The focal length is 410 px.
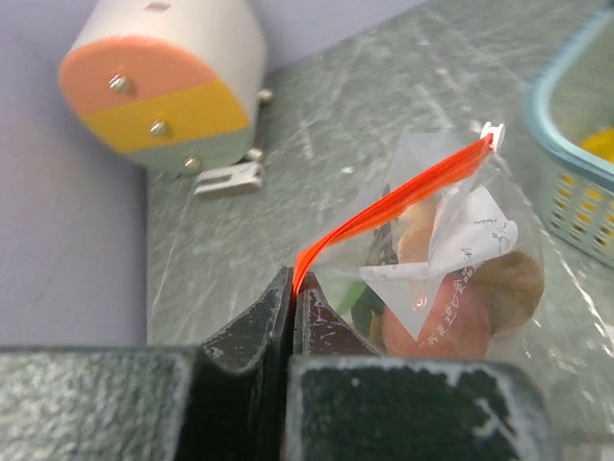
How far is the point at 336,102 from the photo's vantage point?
2.069 feet

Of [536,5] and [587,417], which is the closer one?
[587,417]

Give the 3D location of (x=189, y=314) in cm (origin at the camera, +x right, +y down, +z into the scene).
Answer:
(-15.6, 11.2, 54.7)

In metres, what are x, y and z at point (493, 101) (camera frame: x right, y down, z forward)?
(0.249, -0.172, 0.531)

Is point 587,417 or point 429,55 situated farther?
point 429,55

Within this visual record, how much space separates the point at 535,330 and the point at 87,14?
70.3 cm

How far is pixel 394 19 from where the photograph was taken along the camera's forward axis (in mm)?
671

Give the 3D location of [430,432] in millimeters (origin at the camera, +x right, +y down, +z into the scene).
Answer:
(9, 15, 30)

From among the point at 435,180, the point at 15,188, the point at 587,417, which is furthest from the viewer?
the point at 15,188

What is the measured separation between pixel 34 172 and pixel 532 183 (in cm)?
60.2

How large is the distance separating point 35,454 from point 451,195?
0.570 feet

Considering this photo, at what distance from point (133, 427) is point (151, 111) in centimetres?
54.8

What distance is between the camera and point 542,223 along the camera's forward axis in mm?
437

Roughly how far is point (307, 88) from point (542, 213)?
41.1 cm

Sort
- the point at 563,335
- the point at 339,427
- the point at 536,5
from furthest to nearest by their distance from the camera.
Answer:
the point at 536,5 → the point at 563,335 → the point at 339,427

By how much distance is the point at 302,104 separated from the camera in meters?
0.656

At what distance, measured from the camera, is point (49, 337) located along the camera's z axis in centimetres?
44.5

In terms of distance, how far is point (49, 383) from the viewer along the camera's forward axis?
0.033m

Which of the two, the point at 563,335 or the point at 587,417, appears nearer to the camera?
the point at 587,417

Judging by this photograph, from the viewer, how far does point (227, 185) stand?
595 millimetres

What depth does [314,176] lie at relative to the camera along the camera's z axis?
0.579 meters

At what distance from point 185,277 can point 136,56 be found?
0.289 meters

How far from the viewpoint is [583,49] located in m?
0.318
